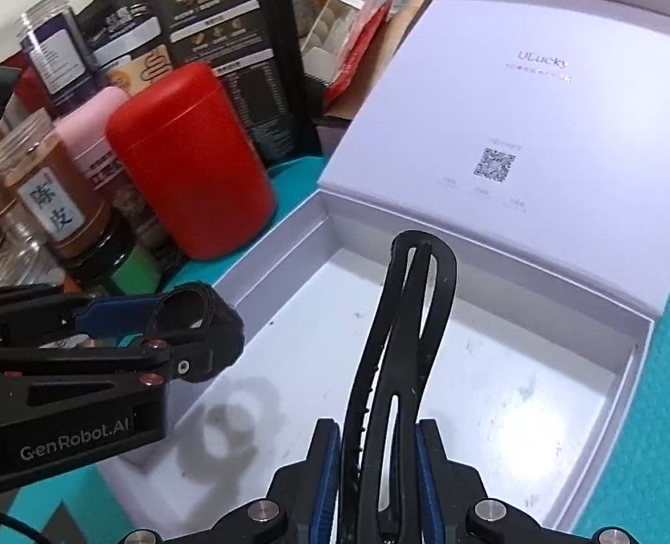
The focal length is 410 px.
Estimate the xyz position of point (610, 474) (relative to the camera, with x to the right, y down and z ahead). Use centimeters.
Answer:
(13.7, 9.8, 15.3)

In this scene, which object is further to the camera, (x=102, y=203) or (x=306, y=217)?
(x=102, y=203)

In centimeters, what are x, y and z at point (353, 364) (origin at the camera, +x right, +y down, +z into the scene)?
(1.1, 5.5, 23.9)

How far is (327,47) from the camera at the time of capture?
0.340 meters

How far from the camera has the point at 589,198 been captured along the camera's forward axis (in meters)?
0.177

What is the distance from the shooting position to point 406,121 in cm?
25.1

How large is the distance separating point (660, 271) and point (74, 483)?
15.62 inches

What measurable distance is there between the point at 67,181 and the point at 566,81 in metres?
0.350

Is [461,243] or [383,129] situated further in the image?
[383,129]

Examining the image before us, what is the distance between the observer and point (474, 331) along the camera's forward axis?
23.0 cm

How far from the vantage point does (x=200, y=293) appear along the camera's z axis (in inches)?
7.03

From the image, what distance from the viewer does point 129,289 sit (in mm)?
325

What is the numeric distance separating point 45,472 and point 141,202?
32.6cm

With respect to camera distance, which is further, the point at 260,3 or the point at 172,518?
the point at 260,3

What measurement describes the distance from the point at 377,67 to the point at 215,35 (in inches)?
5.79

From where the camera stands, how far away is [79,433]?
0.081m

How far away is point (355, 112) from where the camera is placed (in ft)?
1.069

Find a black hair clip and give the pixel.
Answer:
(396, 402)
